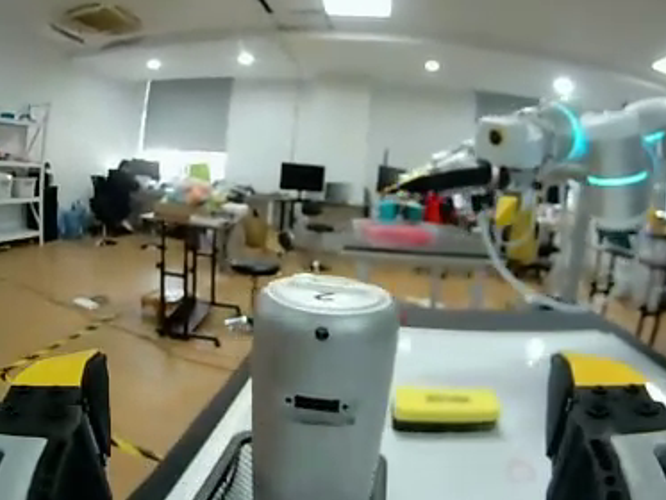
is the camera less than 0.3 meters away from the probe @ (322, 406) yes
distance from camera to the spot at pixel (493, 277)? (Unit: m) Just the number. 4.06
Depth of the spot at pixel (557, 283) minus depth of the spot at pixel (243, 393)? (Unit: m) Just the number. 1.69
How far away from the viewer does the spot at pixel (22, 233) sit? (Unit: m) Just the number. 3.33
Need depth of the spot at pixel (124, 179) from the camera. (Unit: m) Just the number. 4.87
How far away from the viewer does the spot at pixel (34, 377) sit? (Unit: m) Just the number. 0.07
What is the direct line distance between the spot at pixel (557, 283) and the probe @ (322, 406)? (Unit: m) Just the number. 2.43
